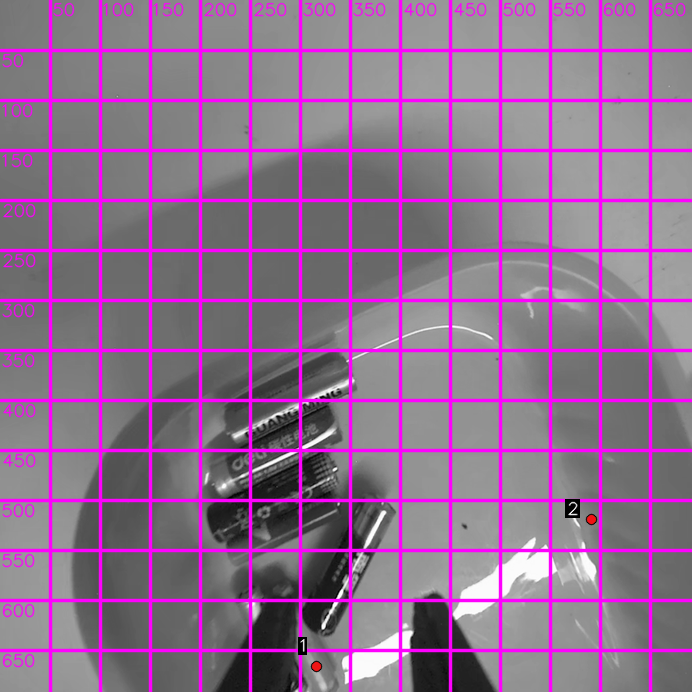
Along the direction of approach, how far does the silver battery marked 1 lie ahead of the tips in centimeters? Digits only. 4
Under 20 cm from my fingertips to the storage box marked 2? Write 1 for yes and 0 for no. 1
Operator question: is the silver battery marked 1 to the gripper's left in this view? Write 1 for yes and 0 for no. 1
